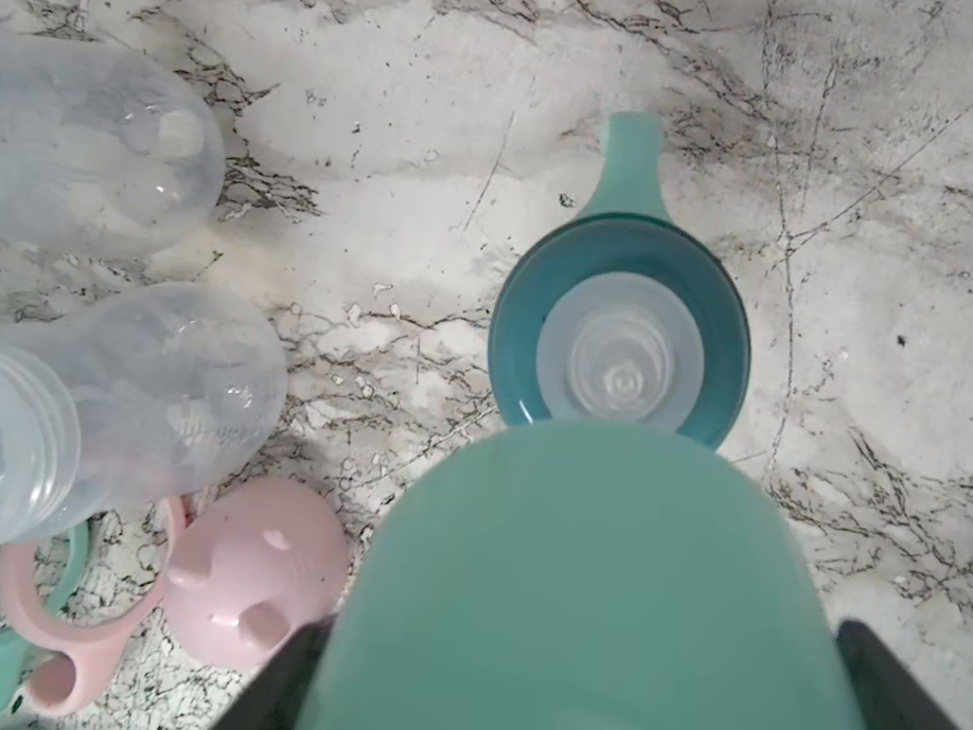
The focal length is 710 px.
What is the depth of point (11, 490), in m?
0.185
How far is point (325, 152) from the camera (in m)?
0.322
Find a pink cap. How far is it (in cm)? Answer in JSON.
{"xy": [260, 563], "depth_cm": 28.0}
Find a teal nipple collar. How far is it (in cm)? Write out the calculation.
Location: (620, 333)
Edges: (520, 262), (734, 286)
Size in pixels = √((734 − 520)² + (286 − 262)²) = 215 px
True size ≈ 5.4 cm
Depth = focal length × true size ÷ size in pixels = 710 × 5.4 ÷ 215 = 17.8 cm
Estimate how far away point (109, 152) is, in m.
0.247
